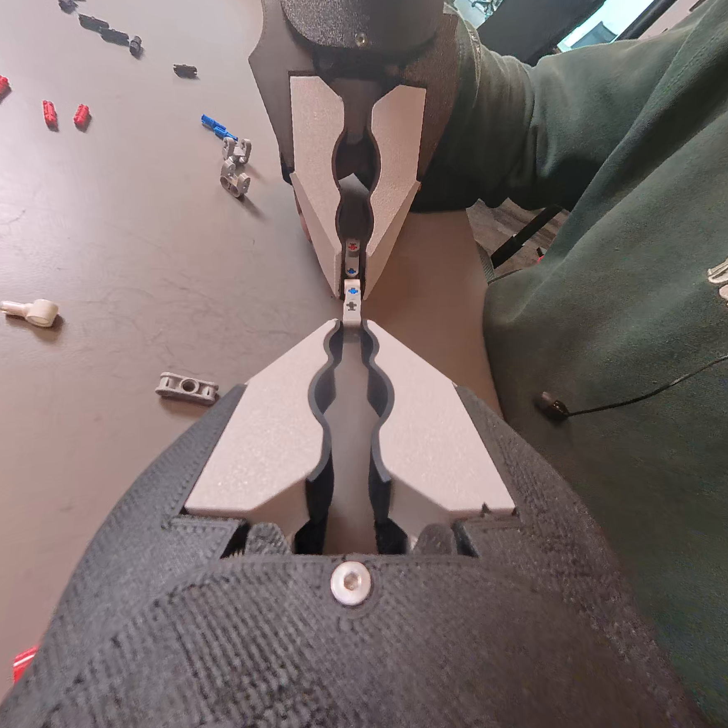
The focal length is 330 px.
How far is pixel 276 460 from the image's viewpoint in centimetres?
7.4

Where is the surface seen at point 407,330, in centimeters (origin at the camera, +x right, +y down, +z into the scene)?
(2.8, -2.3, 23.2)

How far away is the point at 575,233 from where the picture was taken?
284mm

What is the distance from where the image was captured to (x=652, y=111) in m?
0.231

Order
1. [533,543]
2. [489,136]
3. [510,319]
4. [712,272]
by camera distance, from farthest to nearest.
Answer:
[489,136] > [510,319] > [712,272] > [533,543]

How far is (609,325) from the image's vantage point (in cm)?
21.3

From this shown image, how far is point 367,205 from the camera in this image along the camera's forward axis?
16.2 centimetres

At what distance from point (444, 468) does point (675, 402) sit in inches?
7.04

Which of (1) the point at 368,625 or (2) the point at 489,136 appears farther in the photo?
(2) the point at 489,136

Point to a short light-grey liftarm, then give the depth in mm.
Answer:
[352, 306], 153 mm

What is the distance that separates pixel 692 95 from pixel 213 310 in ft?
1.075

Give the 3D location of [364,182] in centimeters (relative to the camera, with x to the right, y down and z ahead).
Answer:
(-0.1, -15.9, 28.7)

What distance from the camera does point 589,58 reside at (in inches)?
10.86

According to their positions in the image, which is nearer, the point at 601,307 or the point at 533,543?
the point at 533,543

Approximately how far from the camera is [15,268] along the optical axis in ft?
0.426

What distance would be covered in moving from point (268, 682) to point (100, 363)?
13.7 cm

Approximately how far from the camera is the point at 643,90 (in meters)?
0.254

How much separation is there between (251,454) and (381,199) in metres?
0.137
